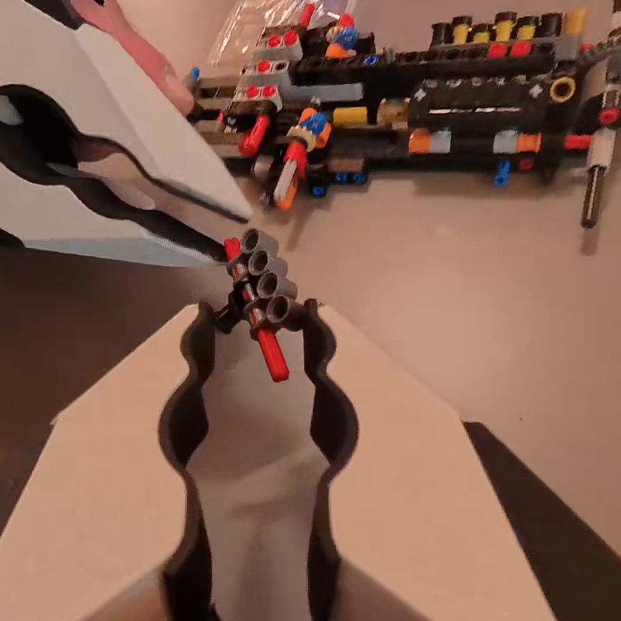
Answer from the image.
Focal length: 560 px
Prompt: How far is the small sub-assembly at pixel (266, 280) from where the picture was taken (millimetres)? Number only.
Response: 145

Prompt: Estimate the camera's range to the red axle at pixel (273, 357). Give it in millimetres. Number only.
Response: 139

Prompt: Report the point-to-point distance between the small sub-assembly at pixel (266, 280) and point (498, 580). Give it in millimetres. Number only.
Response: 93

